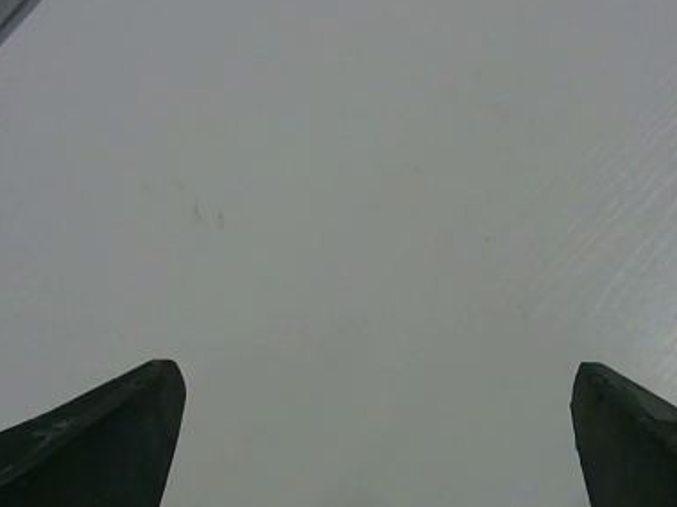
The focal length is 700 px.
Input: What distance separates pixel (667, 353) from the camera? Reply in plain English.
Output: Close to 25.0 centimeters.
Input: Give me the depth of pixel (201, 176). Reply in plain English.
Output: 37.2 centimeters.
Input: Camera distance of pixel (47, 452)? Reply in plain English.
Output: Roughly 9.7 centimeters.
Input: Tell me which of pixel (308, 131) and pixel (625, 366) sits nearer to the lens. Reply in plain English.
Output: Pixel (625, 366) is in front.
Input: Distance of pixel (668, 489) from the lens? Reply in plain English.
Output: 9.2 centimeters, roughly.
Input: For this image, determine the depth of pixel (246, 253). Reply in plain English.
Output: That's 34.4 centimeters.
